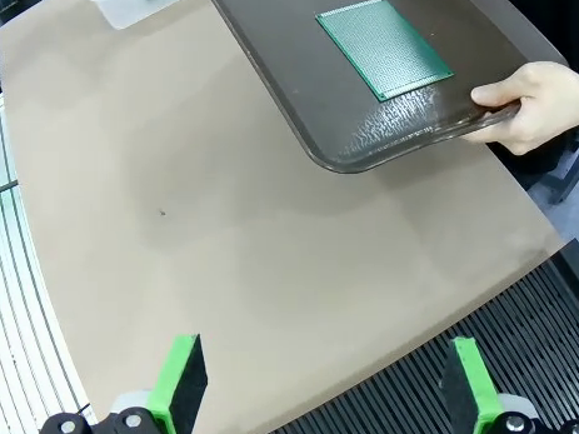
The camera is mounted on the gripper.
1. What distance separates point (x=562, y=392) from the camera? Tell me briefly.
40.8 cm or so.
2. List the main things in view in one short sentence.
A hand holding a dark tray with a green perforated board on it, a tan tabletop, part of a translucent container, and two green and black gripper fingers are in view.
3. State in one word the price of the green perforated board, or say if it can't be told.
Unknown
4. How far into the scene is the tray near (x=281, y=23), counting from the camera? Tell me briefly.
The depth is 43.7 cm.
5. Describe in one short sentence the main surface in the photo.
It is a flat, plain tan tabletop.
